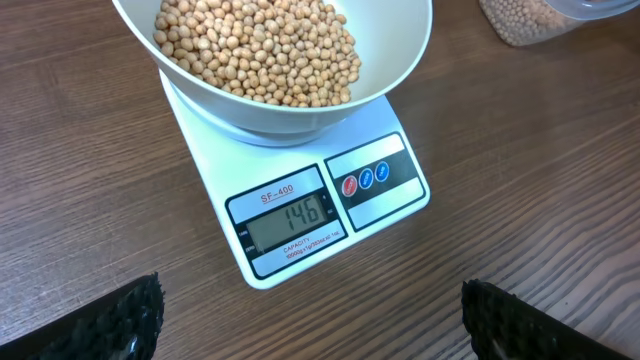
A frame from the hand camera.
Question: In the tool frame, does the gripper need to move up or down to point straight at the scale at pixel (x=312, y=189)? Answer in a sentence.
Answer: In the end effector's frame, the vertical direction toward the scale at pixel (x=312, y=189) is down.

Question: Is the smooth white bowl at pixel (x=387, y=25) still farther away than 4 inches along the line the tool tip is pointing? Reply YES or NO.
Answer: YES.

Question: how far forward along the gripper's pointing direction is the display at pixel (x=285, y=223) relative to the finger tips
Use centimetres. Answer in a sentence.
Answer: Along the gripper's pointing direction, the display at pixel (x=285, y=223) lies ahead of the fingertips by 10.9 centimetres.

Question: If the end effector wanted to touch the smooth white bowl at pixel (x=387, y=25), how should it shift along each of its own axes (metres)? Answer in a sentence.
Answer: Using the gripper's own axes, the move from the fingertips to the smooth white bowl at pixel (x=387, y=25) is 0.044 metres right, 0.070 metres up and 0.167 metres forward.

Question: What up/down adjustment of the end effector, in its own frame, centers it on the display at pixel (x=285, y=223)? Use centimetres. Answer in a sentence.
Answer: The gripper's vertical error to the display at pixel (x=285, y=223), expressed in its own frame, is 4.7 centimetres down.

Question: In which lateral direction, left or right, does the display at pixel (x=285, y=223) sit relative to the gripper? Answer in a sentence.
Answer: Relative to the end effector, the display at pixel (x=285, y=223) falls on the left.

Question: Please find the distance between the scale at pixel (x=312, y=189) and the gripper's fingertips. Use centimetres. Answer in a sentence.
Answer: The gap from the gripper tips to the scale at pixel (x=312, y=189) is around 13.1 centimetres.

